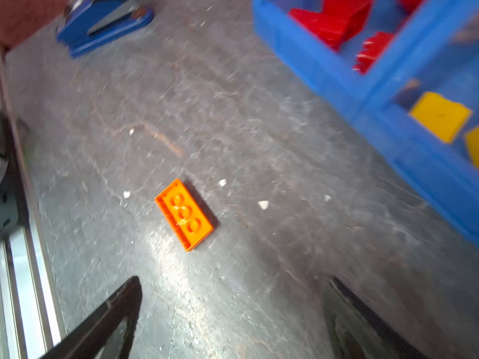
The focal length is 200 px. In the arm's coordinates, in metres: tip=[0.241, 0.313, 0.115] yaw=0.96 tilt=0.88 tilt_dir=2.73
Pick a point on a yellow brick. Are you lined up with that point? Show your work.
Yellow brick: pixel (442, 115)
Spot straight below the gripper: (250, 276)
Error right in the image ≈ 0.159 m
Error up in the image ≈ 0.109 m
Image right, in the arm's axes = (cos(yaw), sin(yaw)) = (cos(0.96), sin(0.96)) = (0.574, 0.819)
Image up, in the arm's axes = (-sin(yaw), cos(yaw)) = (-0.819, 0.574)
Move = error right × image right + error up × image up = 0.159 × (0.574, 0.819) + 0.109 × (-0.819, 0.574) = (0.002, 0.193) m
Target = tip + move = (0.241, 0.313) + (0.002, 0.193) = (0.243, 0.506) m
Length of the move = √(0.002² + 0.193²) = 0.193 m
Lined up (within 0.02 m)? 0.193 ≥ 0.02, so no
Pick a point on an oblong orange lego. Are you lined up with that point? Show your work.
Oblong orange lego: pixel (192, 227)
Spot straight below the gripper: (250, 276)
Error right in the image ≈ -0.054 m
Error up in the image ≈ 0.041 m
Image right, in the arm's axes = (cos(yaw), sin(yaw)) = (cos(0.96), sin(0.96)) = (0.574, 0.819)
Image up, in the arm's axes = (-sin(yaw), cos(yaw)) = (-0.819, 0.574)
Move = error right × image right + error up × image up = -0.054 × (0.574, 0.819) + 0.041 × (-0.819, 0.574) = (-0.065, -0.021) m
Target = tip + move = (0.241, 0.313) + (-0.065, -0.021) = (0.176, 0.292) m
Length of the move = √((-0.065)² + (-0.021)²) = 0.068 m
Lined up (within 0.02 m)? 0.068 ≥ 0.02, so no
